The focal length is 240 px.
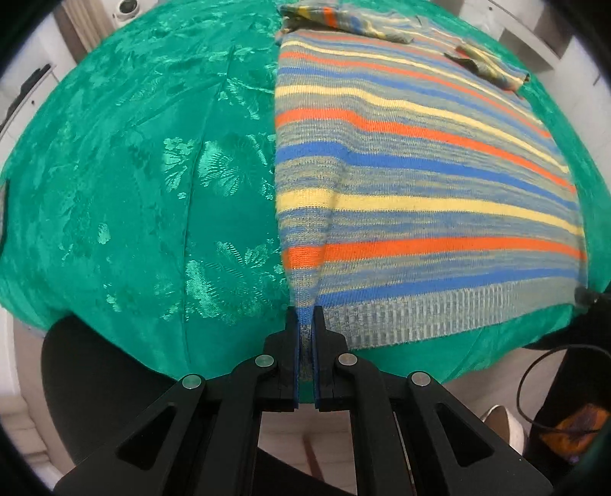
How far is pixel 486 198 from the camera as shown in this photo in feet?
0.377

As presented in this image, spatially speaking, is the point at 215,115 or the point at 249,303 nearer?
the point at 249,303

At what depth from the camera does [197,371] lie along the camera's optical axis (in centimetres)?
10.5

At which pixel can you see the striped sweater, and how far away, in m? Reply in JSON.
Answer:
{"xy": [420, 198], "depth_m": 0.116}

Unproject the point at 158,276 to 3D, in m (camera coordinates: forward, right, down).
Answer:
(0.109, -0.078, 0.013)

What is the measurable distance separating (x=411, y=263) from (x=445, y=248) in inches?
0.92

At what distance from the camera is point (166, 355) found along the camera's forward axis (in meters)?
0.104

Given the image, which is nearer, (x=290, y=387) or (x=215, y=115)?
(x=290, y=387)

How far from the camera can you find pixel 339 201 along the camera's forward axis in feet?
0.379

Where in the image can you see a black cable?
(519,393)

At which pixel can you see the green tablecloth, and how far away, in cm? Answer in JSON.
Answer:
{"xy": [133, 183], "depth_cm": 11.8}

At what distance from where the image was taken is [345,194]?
116 millimetres

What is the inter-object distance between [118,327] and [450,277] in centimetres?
19.1

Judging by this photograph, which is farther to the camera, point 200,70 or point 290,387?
point 200,70

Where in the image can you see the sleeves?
(488, 64)

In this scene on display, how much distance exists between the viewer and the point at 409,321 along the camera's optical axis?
0.352ft

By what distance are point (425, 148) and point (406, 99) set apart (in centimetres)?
4.5

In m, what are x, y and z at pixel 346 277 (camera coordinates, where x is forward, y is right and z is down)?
(0.111, 0.021, 0.012)

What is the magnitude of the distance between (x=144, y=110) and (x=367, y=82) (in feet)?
0.590

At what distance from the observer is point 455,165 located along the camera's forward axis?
0.118 meters

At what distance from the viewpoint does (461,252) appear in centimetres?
11.1
